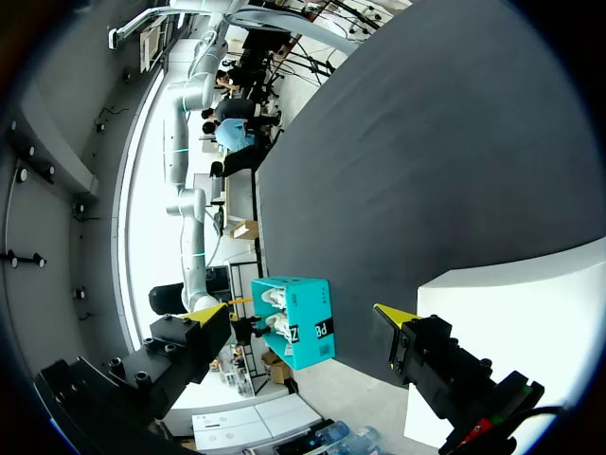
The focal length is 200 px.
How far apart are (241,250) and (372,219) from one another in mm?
3221

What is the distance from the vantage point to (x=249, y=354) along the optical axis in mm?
3164

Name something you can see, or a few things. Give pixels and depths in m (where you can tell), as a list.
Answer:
- white box (530, 314)
- teal shoebox (303, 327): 0.559 m

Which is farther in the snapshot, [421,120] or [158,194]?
[158,194]

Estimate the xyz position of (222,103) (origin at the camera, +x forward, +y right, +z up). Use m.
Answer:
(2.335, -1.164, 1.888)

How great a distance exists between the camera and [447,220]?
297mm

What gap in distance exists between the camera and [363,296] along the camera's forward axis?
0.50m

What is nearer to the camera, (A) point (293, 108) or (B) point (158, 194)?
(A) point (293, 108)

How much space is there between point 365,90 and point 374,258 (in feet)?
1.50

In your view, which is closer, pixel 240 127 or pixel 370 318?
pixel 370 318

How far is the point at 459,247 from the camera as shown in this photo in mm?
275

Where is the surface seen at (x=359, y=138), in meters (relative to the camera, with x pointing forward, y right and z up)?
(0.479, 0.156, 0.250)

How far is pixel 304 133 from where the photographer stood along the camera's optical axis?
2.365ft

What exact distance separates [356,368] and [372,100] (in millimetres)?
775

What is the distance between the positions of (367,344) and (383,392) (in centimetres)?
137.8

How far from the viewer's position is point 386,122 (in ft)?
1.29

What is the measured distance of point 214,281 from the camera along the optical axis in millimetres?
2549

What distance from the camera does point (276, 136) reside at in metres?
2.94
